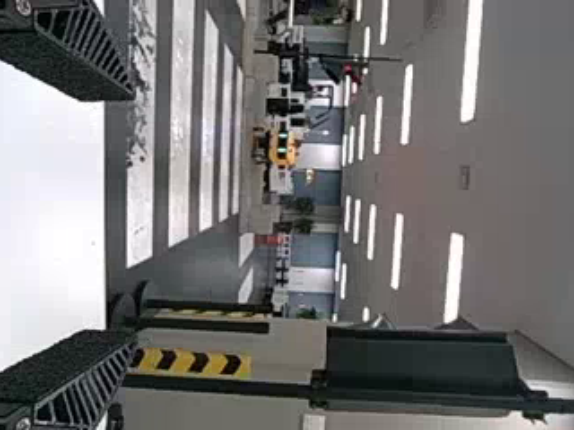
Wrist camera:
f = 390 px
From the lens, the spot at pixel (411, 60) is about 611.2 cm away.
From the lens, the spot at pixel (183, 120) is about 328.2 cm away.
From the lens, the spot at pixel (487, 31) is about 363.6 cm away.
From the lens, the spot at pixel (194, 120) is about 360.2 cm away.
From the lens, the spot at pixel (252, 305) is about 261.1 cm away.
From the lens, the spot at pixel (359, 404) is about 147.0 cm away.
